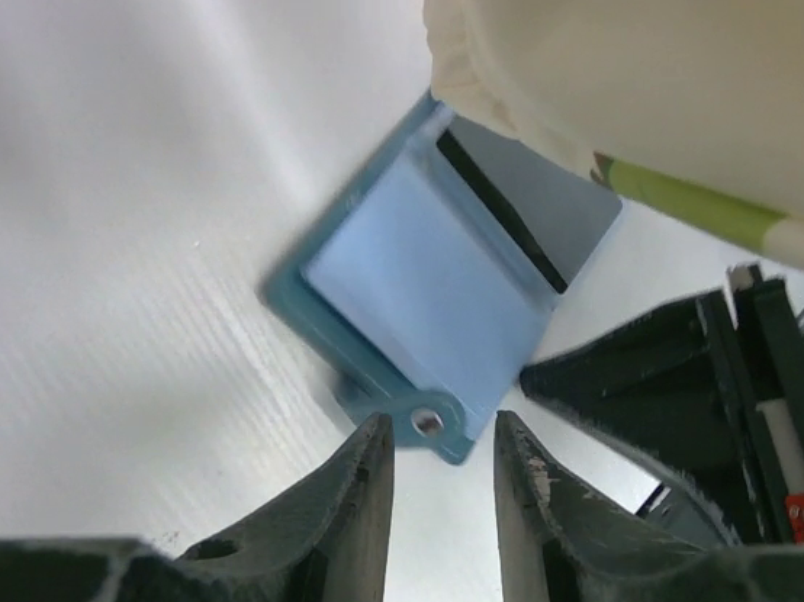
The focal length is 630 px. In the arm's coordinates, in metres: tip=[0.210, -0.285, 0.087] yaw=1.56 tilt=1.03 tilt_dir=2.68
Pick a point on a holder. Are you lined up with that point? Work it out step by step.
Holder: at (421, 287)
Spot straight below the gripper: (310, 404)
Offset right in the picture ≈ 0.035 m
Offset up in the picture ≈ 0.039 m
Picture right, in the arm's axes = (cos(yaw), sin(yaw)) = (cos(1.56), sin(1.56)) = (0.011, 1.000)
Picture up, in the arm's axes = (-sin(yaw), cos(yaw)) = (-1.000, 0.011)
Move = offset right × picture right + offset up × picture up = 0.035 × (0.011, 1.000) + 0.039 × (-1.000, 0.011) = (-0.039, 0.035) m
Goal = tip + move = (0.210, -0.285) + (-0.039, 0.035) = (0.171, -0.250) m
Distance to move = √((-0.039)² + 0.035²) = 0.052 m
Lined up (within 0.02 m)? 0.052 ≥ 0.02, so no
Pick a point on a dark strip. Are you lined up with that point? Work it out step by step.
Dark strip: at (501, 213)
Spot straight below the gripper: (310, 404)
Offset right in the picture ≈ 0.069 m
Offset up in the picture ≈ 0.069 m
Picture right, in the arm's axes = (cos(yaw), sin(yaw)) = (cos(1.56), sin(1.56)) = (0.011, 1.000)
Picture up, in the arm's axes = (-sin(yaw), cos(yaw)) = (-1.000, 0.011)
Move = offset right × picture right + offset up × picture up = 0.069 × (0.011, 1.000) + 0.069 × (-1.000, 0.011) = (-0.068, 0.070) m
Goal = tip + move = (0.210, -0.285) + (-0.068, 0.070) = (0.142, -0.215) m
Distance to move = √((-0.068)² + 0.070²) = 0.098 m
Lined up (within 0.02 m)? 0.098 ≥ 0.02, so no
